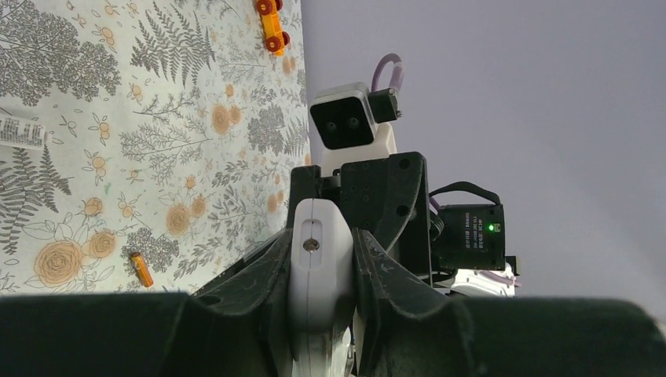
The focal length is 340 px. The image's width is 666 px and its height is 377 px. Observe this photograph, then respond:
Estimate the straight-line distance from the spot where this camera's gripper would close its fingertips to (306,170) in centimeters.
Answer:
9.9

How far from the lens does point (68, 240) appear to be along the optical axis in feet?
1.003

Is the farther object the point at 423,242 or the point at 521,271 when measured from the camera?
the point at 521,271

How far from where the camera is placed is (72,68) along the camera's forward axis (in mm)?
308

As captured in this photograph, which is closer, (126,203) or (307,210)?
(307,210)

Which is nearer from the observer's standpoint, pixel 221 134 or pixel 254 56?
pixel 221 134

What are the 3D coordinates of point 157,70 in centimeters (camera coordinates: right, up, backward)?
(-21.2, 14.6, -40.0)

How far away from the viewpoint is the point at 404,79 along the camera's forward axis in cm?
79.8

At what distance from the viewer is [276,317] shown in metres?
0.075

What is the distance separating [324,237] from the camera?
0.107 meters

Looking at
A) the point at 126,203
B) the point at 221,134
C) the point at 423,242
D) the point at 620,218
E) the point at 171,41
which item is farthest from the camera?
the point at 620,218

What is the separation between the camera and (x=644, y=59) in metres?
0.654

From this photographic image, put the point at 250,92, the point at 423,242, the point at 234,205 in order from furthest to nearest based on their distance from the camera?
the point at 250,92, the point at 234,205, the point at 423,242

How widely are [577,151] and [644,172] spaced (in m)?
0.131

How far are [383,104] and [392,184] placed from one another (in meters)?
0.066

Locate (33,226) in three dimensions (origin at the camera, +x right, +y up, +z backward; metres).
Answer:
(-0.252, -0.029, -0.279)

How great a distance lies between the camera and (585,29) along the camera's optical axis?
2.204 feet

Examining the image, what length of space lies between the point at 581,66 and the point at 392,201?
728mm

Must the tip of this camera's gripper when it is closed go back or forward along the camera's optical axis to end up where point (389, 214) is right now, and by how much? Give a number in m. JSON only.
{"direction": "forward", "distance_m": 0.048}

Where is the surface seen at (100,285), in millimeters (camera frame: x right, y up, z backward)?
(-236, -94, -337)

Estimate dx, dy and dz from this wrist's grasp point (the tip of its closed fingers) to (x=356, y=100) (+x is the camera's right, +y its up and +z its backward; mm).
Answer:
(17, 81, -81)

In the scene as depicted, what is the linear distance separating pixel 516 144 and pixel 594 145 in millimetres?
152

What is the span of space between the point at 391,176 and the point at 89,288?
314mm

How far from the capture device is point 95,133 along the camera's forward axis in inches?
12.94

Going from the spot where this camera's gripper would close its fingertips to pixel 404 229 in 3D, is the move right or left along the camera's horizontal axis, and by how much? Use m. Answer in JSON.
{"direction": "right", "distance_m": 0.047}

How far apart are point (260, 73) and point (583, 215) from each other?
2.492 feet

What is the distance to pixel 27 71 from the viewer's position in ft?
0.898
